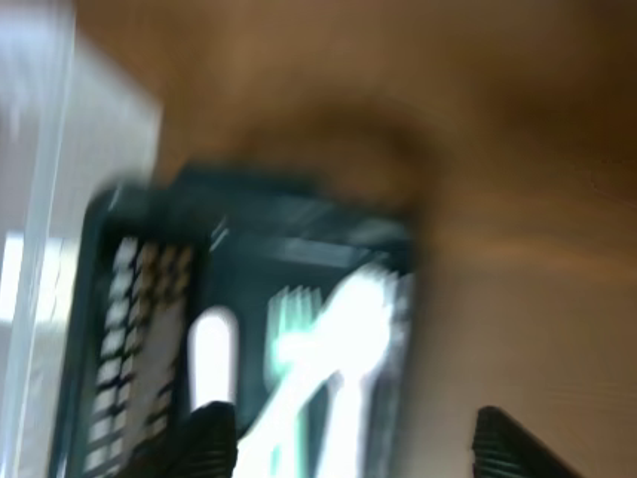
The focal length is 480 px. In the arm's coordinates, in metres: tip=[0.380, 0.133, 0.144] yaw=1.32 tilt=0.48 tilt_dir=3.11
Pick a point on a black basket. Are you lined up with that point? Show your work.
Black basket: pixel (213, 239)
Going straight down, the gripper lands at: (385, 350)
Error right in the image ≈ -0.090 m
Error up in the image ≈ 0.054 m
Image right, in the arm's axes = (cos(yaw), sin(yaw)) = (cos(1.32), sin(1.32)) = (0.248, 0.969)
Image up, in the arm's axes = (-sin(yaw), cos(yaw)) = (-0.969, 0.248)
Move = error right × image right + error up × image up = -0.090 × (0.248, 0.969) + 0.054 × (-0.969, 0.248) = (-0.075, -0.074) m
New position = tip + move = (0.380, 0.133) + (-0.075, -0.074) = (0.305, 0.059) m
Length of the move = √((-0.075)² + (-0.074)²) = 0.105 m
Lined up (within 0.02 m)? 0.105 ≥ 0.02, so no
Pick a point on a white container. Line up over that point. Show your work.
White container: pixel (18, 120)
Going straight down, the gripper lands at: (385, 350)
Error right in the image ≈ -0.212 m
Error up in the image ≈ 0.124 m
Image right, in the arm's axes = (cos(yaw), sin(yaw)) = (cos(1.32), sin(1.32)) = (0.248, 0.969)
Image up, in the arm's axes = (-sin(yaw), cos(yaw)) = (-0.969, 0.248)
Move = error right × image right + error up × image up = -0.212 × (0.248, 0.969) + 0.124 × (-0.969, 0.248) = (-0.173, -0.175) m
New position = tip + move = (0.380, 0.133) + (-0.173, -0.175) = (0.207, -0.042) m
Length of the move = √((-0.173)² + (-0.175)²) = 0.246 m
Lined up to begin with (within 0.02 m)? 0.246 ≥ 0.02, so no
